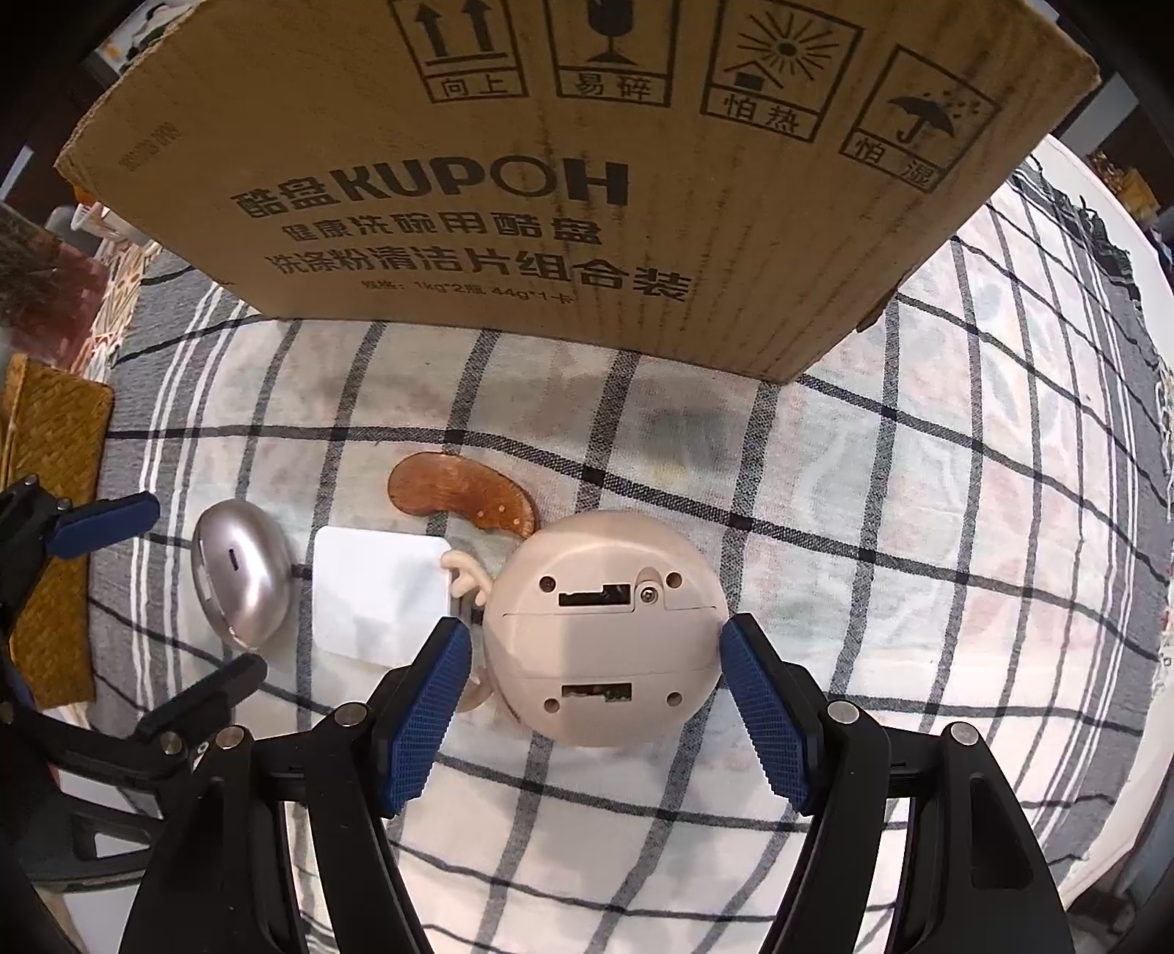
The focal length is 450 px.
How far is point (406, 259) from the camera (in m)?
0.105
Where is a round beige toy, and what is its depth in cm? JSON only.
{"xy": [605, 614], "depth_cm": 11.4}
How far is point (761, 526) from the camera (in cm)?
14.7
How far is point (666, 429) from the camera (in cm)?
15.1
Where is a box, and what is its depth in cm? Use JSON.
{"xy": [719, 183], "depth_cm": 6.0}
